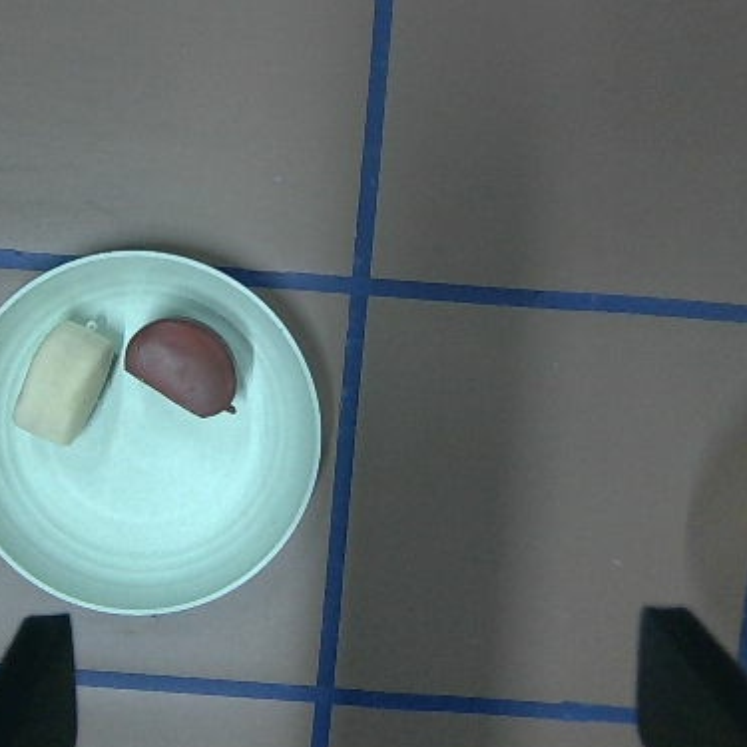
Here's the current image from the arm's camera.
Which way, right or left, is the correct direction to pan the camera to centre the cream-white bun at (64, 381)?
Left
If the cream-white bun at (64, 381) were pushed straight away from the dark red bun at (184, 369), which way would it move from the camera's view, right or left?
Left
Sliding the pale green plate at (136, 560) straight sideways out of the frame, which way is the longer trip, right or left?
Right
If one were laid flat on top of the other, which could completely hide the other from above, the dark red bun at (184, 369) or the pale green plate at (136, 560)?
The pale green plate
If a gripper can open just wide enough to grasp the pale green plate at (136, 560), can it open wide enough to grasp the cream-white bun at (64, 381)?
Yes
